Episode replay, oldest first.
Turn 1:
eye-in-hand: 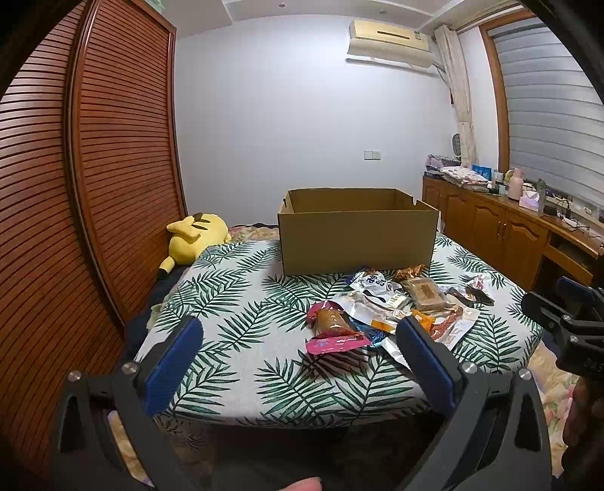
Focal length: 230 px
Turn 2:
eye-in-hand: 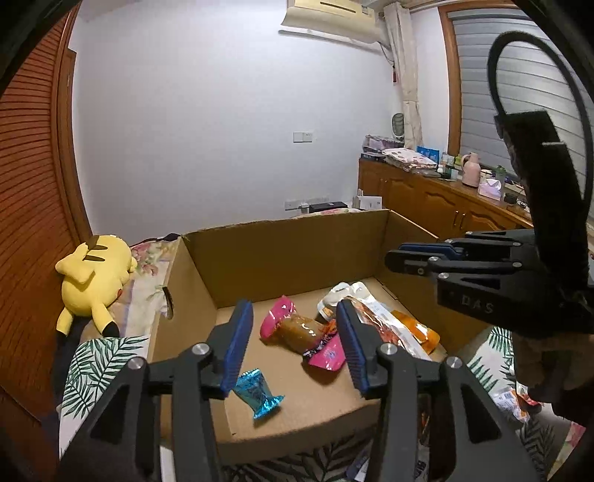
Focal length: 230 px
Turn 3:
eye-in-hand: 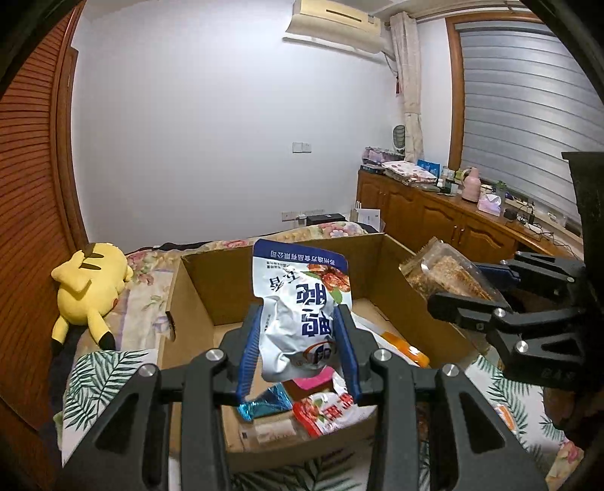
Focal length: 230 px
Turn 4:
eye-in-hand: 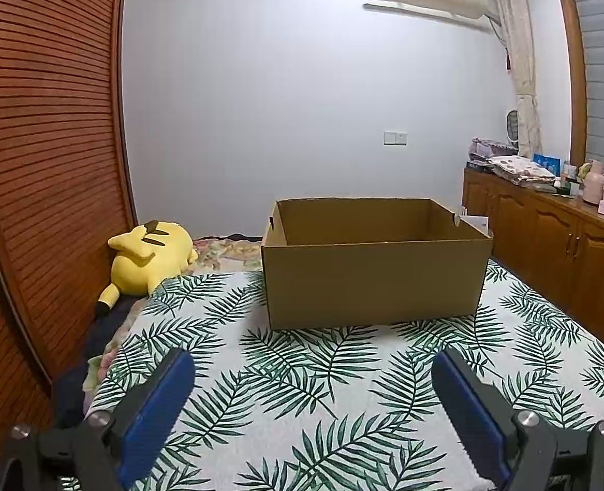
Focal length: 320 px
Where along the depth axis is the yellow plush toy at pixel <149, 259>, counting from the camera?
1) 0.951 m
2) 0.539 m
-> 1
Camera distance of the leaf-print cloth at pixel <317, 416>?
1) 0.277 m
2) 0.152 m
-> 1
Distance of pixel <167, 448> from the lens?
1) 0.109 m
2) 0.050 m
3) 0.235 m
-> 3
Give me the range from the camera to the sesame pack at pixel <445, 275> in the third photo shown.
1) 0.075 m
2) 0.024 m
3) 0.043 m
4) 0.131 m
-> 4
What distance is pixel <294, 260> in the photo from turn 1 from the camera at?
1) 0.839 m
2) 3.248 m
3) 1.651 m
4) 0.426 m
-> 4
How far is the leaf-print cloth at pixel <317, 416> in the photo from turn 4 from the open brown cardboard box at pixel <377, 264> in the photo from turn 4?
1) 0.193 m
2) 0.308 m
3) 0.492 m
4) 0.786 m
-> 1
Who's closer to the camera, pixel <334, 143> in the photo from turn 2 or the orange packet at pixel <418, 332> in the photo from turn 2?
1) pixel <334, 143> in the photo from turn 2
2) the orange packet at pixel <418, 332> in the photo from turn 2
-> 2
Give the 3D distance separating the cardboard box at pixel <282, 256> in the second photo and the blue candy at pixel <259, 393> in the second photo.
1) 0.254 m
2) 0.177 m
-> 2
